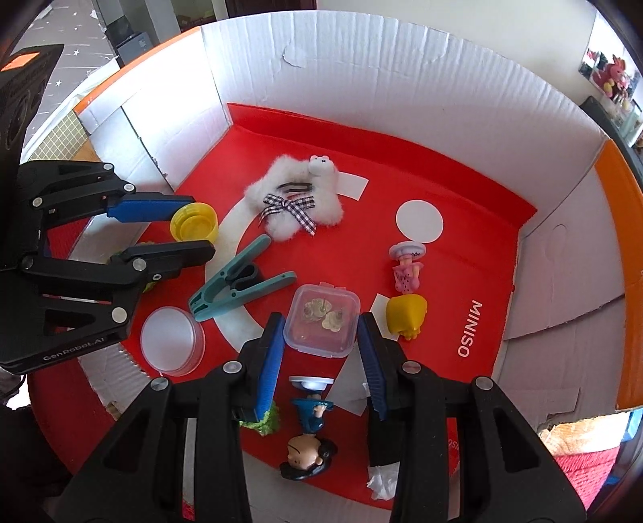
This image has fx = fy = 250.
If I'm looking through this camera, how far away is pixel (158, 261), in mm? Looks like 105mm.
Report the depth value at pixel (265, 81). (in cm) Maybe 14.7cm.
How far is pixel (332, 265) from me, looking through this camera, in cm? Pixel (332, 265) sits about 14.2cm away.
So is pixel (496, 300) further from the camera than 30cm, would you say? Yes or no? No
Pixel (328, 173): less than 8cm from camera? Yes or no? No
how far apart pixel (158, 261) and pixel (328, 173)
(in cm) Approximately 11.0cm.
